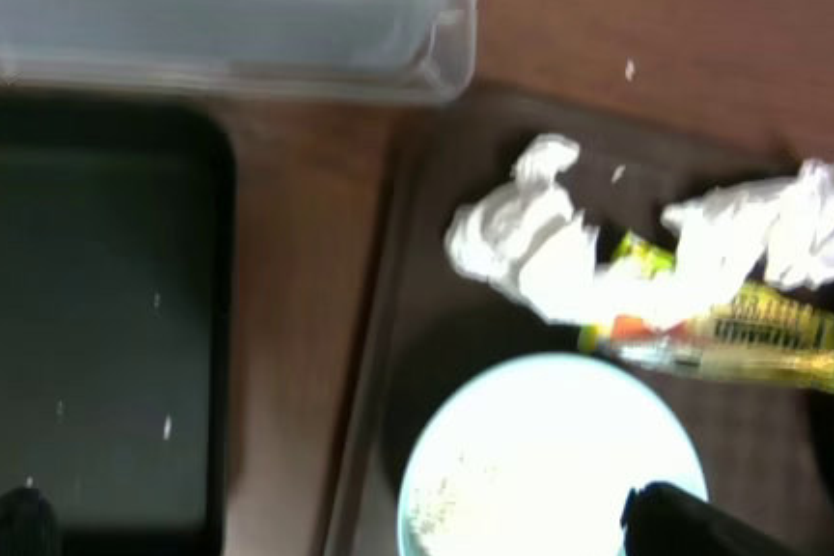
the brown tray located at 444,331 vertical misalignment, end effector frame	64 millimeters down.
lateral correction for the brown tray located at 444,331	Right.
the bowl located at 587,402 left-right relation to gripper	Right.
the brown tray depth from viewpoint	277 millimeters.
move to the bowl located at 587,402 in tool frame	100 millimeters right, 74 millimeters down, 133 millimeters forward.
